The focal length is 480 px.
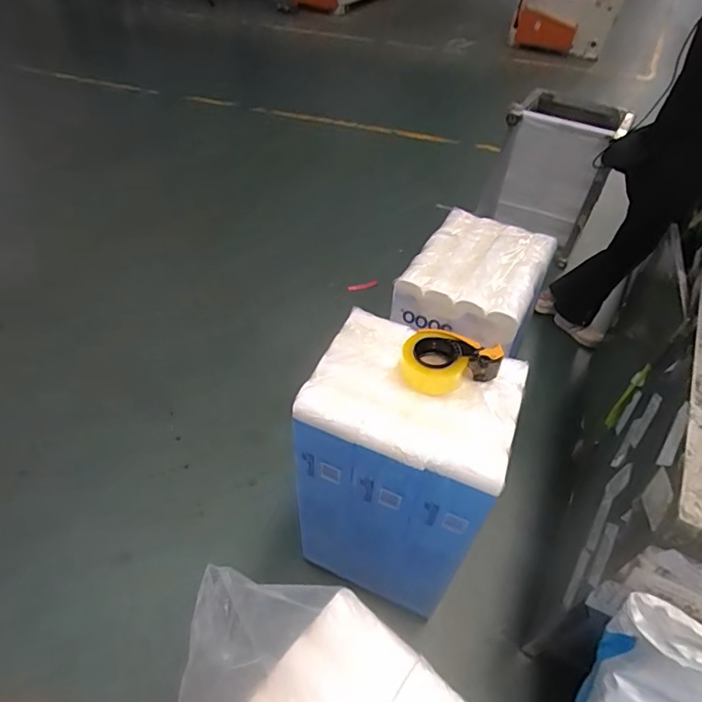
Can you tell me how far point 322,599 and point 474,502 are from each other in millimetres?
324

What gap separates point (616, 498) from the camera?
1.015 metres

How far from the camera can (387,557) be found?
110.8 cm

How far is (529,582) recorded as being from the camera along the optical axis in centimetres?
130.4

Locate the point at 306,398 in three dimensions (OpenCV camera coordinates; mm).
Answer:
(-79, 85, 847)

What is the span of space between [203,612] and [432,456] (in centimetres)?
41.3

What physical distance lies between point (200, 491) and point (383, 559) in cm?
69.3

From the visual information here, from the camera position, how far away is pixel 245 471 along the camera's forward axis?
1539 mm

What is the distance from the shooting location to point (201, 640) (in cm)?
51.9

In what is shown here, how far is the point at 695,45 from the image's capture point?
1356 mm

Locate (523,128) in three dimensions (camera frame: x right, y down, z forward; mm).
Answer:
(796, -1025, 2196)

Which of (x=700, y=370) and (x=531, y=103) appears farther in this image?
(x=531, y=103)

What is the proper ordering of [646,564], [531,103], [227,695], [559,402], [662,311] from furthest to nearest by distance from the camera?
1. [531,103]
2. [559,402]
3. [662,311]
4. [646,564]
5. [227,695]

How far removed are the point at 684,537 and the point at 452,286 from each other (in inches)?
25.30

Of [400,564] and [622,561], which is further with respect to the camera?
[400,564]

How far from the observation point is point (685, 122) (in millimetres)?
1435

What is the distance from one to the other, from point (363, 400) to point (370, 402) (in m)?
0.013

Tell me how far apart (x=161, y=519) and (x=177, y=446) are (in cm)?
23.9

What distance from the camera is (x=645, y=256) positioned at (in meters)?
1.728

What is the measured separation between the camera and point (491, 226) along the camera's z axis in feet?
4.220

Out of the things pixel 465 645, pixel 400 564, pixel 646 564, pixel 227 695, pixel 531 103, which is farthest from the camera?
pixel 531 103

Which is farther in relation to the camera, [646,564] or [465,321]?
[465,321]

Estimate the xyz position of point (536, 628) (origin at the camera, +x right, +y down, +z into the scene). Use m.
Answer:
(0.464, 0.693, 1.189)
